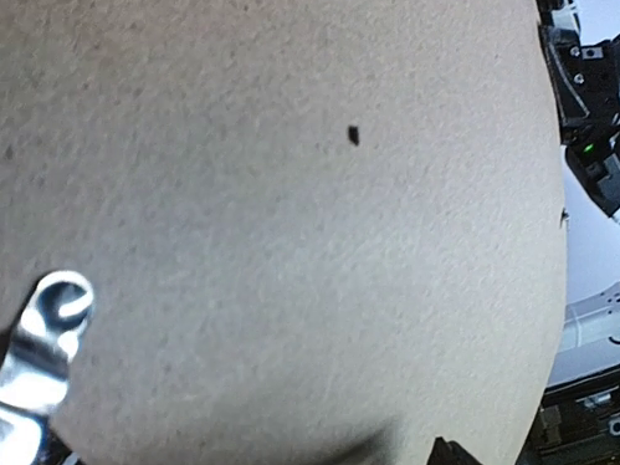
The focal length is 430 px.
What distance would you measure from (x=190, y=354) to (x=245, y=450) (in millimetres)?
21

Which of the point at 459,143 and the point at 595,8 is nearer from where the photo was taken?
the point at 459,143

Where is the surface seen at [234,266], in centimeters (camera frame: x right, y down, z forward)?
(-1.0, 0.5, 5.7)

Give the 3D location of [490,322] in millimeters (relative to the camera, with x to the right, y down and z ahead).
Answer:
(66, 32, 143)

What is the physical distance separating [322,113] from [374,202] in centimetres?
2.1

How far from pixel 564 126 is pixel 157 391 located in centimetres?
31.9

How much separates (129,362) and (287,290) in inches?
1.06

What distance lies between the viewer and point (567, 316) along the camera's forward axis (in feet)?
1.630

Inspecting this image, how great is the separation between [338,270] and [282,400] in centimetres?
2.4

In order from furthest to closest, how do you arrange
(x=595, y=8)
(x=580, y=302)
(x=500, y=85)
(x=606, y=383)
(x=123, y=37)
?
(x=606, y=383)
(x=595, y=8)
(x=580, y=302)
(x=500, y=85)
(x=123, y=37)

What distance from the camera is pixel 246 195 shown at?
0.058 meters

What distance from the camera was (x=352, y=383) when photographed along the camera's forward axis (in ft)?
0.259

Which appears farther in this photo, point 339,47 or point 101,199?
point 339,47

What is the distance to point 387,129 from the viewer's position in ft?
0.271

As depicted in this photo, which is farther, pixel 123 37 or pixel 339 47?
pixel 339 47

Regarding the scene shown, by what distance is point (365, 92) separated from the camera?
0.076 m

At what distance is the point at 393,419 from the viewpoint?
9.3cm

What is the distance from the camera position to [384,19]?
0.081 metres

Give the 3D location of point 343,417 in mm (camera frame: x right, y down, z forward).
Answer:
(7, 36, 78)

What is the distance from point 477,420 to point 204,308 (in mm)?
140

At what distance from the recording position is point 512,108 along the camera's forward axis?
0.160 metres

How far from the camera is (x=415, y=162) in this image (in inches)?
3.65

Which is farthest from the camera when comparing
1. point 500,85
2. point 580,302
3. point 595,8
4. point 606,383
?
point 606,383
